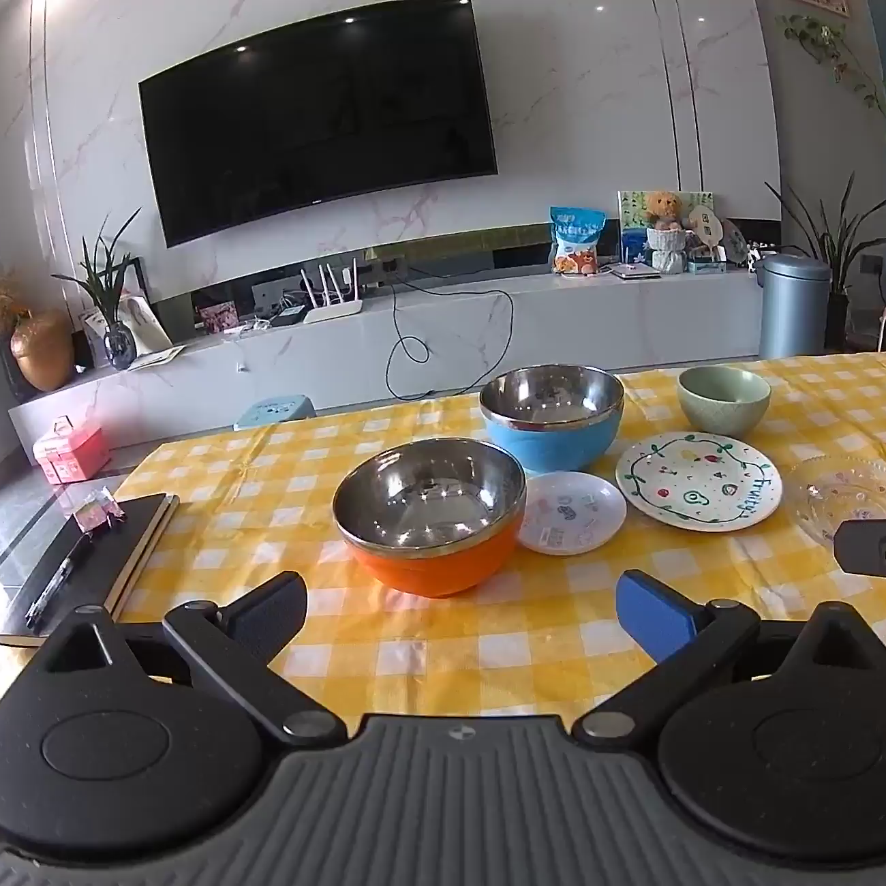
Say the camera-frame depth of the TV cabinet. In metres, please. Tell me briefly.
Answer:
The TV cabinet sits about 1.57 metres away.
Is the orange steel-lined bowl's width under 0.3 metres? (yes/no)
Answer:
Yes
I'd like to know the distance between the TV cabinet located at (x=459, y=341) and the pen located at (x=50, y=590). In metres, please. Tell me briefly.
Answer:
~1.37 metres
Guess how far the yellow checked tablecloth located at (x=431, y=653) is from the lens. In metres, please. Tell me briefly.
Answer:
It's roughly 0.29 metres from the lens.
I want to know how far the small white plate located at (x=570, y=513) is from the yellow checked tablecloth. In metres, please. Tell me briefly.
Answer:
It comes to 0.16 metres.
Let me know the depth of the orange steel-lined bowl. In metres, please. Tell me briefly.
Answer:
0.35 metres or so.
